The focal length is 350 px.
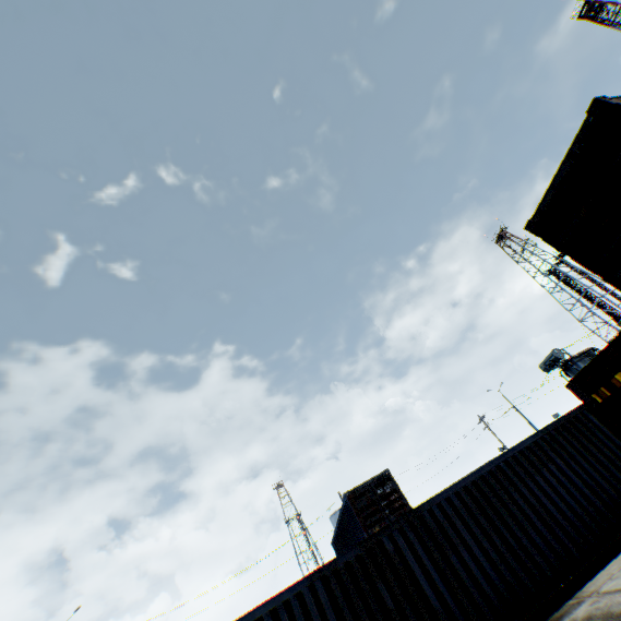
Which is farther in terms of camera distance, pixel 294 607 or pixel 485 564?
pixel 485 564

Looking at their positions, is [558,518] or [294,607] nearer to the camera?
[294,607]

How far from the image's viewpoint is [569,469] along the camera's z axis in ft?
29.9

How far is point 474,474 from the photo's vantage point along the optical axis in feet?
29.5

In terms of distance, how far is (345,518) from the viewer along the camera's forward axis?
18797 millimetres

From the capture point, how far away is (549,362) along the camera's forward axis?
22780 mm

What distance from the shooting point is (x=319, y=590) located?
734 centimetres

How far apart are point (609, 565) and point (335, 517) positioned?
49510 mm

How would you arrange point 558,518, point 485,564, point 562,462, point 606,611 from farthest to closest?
point 562,462, point 558,518, point 485,564, point 606,611

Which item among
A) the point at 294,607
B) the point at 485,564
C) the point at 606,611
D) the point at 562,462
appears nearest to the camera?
the point at 606,611

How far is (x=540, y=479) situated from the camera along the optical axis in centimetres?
891

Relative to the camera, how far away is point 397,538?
7997 millimetres

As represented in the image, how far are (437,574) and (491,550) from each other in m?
1.47

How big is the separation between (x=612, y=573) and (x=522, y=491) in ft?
7.08

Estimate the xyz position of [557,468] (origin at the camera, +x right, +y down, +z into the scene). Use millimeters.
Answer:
(6798, 4372, 9128)

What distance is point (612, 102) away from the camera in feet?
19.0

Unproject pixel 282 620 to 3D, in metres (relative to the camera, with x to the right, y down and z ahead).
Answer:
(-0.56, 6.41, 7.01)

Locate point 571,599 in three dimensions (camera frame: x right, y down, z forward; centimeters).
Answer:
(561, 621, 702)

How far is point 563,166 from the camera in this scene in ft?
22.0

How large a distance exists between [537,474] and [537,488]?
1.29 ft

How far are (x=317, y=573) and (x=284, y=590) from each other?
0.76 metres

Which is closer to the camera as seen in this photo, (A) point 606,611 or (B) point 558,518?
(A) point 606,611

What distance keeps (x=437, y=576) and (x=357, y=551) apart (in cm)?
182
